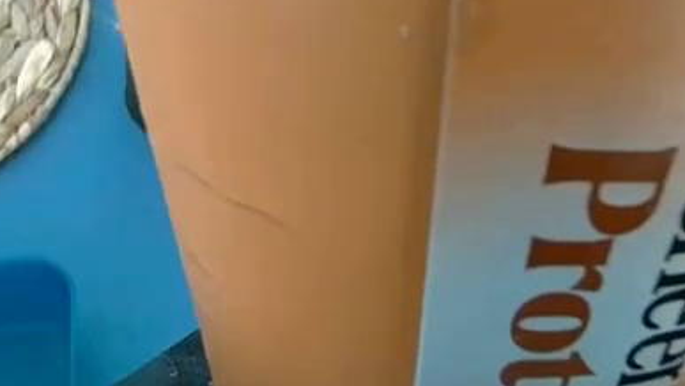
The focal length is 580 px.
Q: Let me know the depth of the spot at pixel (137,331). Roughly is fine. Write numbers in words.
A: Thirteen inches.
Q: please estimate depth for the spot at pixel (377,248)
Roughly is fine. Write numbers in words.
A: Two inches.
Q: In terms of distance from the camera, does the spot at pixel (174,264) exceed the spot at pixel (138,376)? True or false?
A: True.
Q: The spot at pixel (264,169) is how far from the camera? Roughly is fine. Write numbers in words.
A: Two inches.
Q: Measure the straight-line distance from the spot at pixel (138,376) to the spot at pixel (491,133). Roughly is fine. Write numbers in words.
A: Two inches.
